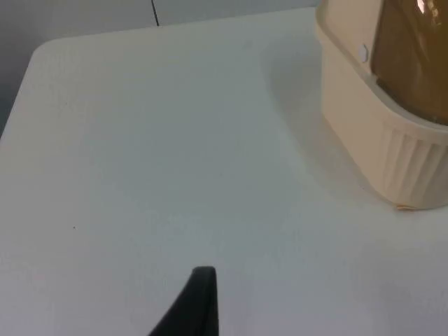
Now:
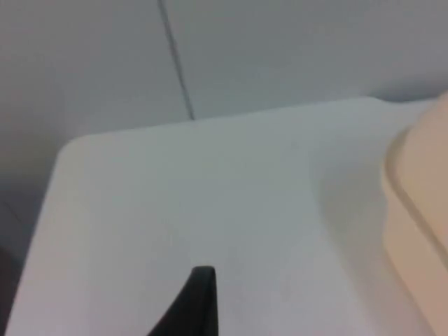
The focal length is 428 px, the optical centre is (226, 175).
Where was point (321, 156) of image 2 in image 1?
[273, 49]
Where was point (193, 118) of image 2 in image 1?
[159, 24]
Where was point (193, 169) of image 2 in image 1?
[158, 60]
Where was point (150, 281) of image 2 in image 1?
[117, 137]
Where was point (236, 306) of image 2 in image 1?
[192, 151]
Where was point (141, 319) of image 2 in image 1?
[107, 162]
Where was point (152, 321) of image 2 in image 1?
[118, 163]
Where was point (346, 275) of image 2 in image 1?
[287, 128]
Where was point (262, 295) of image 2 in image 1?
[215, 143]
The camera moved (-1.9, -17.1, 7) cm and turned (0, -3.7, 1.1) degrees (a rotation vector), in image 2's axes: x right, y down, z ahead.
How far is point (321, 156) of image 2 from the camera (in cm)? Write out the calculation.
Same point in image 1: (273, 49)
Lens distortion: small
Corrected for the turn = (273, 49) rotated by (0, 3.7, -1.1) degrees = (299, 47)
Parallax in y = 47 − 156 = -109 px
Pixels from centre = 47 − 175 = -128 px
Depth = (focal length × move down − pixels from centre × move ahead) ÷ parallax = (428 × (-17.1) − (-128) × 7) ÷ (-109) = (-7318.8 − (-896)) ÷ (-109) = -6422.8 ÷ (-109) = 58.9 cm
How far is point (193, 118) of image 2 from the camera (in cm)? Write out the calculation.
Same point in image 1: (159, 24)
Lens distortion: small
Corrected for the turn = (159, 24) rotated by (0, 3.7, -1.1) degrees = (184, 26)
Parallax in y = 26 − 118 = -92 px
Pixels from centre = 26 − 175 = -149 px
Depth = (focal length × move down − pixels from centre × move ahead) ÷ parallax = (428 × (-17.1) − (-149) × 7) ÷ (-92) = (-7318.8 − (-1043)) ÷ (-92) = -6275.8 ÷ (-92) = 68.2 cm
